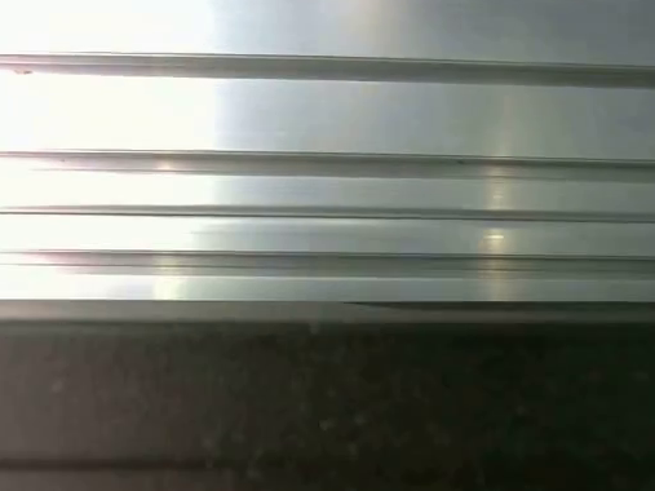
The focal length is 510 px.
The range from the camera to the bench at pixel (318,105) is 8.7 in.
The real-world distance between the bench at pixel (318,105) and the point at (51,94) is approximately 4.4 in.
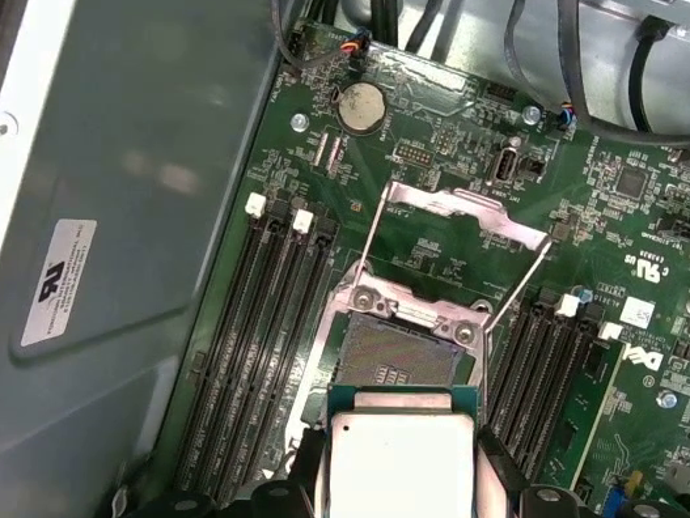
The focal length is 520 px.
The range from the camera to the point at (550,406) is 8.8 in.
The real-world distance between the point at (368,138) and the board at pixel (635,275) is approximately 5.3 in.
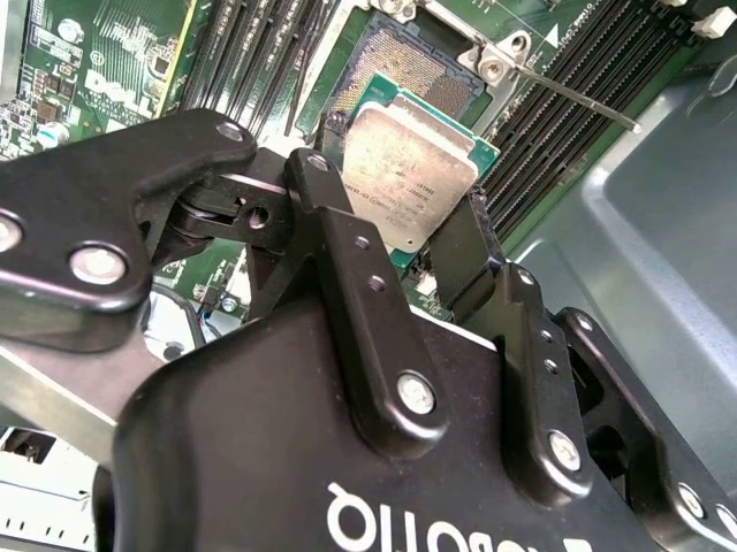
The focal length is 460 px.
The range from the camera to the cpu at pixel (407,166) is 5.7 in.
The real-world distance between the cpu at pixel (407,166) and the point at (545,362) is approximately 3.0 in.
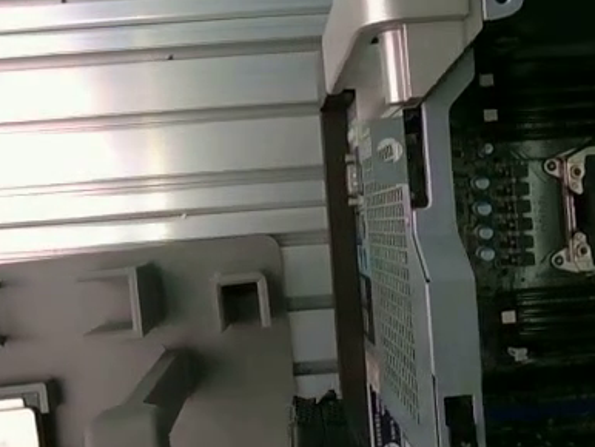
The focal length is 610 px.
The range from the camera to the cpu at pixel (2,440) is 13.6 in.
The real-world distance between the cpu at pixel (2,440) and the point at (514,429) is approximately 11.4 in.
